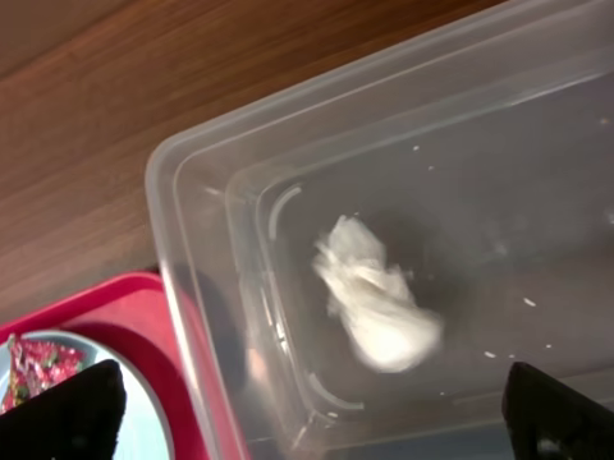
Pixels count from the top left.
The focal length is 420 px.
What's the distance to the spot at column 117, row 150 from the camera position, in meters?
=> 0.312 m or so.
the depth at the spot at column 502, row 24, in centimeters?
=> It's roughly 16.7 cm from the lens.
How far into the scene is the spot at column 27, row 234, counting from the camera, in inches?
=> Maybe 12.9 in.
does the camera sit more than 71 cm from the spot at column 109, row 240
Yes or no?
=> no
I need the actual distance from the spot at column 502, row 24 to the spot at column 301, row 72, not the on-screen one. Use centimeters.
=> Roughly 14.3 cm.
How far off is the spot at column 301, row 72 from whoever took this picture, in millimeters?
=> That's 281 mm.
